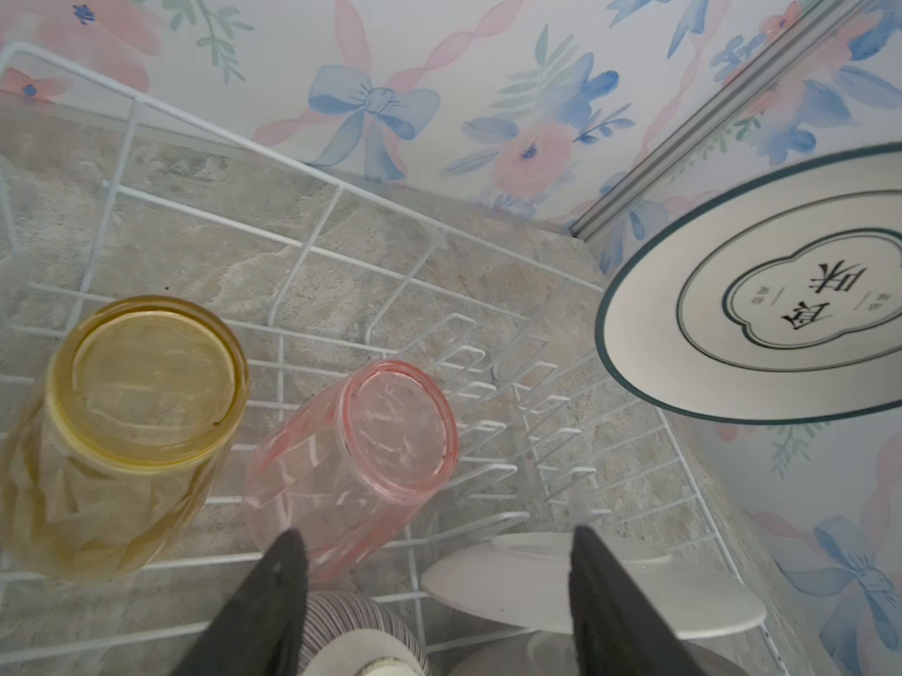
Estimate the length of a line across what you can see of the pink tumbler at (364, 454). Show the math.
Physical span ≈ 11.7 cm
Endpoints: (263, 548), (438, 387)
Span in pixels = √((438 − 263)² + (548 − 387)²) = 238 px
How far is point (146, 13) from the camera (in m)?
0.34
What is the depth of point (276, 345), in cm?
34.3
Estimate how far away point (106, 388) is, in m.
0.16
